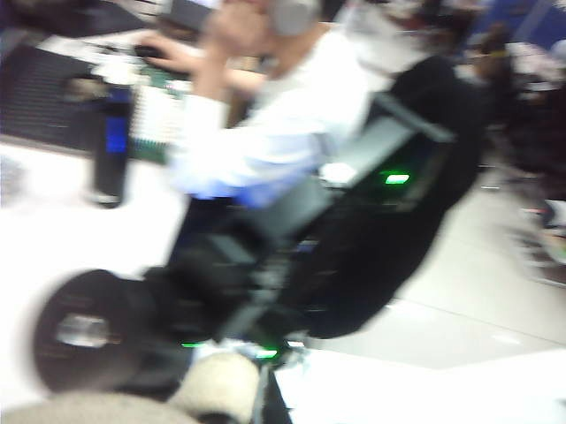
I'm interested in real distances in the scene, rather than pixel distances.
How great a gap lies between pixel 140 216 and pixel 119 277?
0.555 metres

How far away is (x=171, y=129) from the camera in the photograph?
0.911m

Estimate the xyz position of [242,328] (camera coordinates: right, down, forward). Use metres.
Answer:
(-0.034, 0.081, 0.284)

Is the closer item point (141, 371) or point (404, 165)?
point (141, 371)

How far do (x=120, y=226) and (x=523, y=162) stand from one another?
10.336ft

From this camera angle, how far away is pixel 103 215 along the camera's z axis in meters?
0.708

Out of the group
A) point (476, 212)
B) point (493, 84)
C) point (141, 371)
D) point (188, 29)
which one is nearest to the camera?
point (141, 371)

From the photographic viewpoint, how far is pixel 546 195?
2.875m

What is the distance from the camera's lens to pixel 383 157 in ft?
1.219

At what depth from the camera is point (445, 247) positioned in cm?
231.3

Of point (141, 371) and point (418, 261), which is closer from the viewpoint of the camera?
point (141, 371)

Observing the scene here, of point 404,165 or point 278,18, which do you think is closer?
point 404,165

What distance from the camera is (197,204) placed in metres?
0.821

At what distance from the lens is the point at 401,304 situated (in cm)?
186.4

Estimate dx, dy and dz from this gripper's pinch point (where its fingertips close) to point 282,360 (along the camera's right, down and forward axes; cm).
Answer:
(-0.1, 14.6, 40.5)

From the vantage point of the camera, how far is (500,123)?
3.257m

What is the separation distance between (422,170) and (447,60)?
0.647 m

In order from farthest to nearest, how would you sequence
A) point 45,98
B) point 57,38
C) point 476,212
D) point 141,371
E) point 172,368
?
point 476,212
point 57,38
point 45,98
point 172,368
point 141,371

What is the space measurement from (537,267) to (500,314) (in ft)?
1.969

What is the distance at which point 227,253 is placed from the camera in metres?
0.276

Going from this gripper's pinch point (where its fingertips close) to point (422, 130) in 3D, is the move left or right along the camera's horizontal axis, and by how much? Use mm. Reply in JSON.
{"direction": "right", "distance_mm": 137}

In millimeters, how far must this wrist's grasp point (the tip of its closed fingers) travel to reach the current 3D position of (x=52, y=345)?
151

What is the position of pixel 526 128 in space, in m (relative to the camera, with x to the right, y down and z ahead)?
(1.785, -0.641, 3.054)

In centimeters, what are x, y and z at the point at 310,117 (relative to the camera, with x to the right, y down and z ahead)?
(3.5, -16.9, 70.6)

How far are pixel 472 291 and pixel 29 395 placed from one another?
2.060 m

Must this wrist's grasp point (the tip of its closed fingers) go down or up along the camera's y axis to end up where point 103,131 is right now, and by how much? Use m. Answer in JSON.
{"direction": "up", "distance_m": 0.165}

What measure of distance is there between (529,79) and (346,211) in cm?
341.1
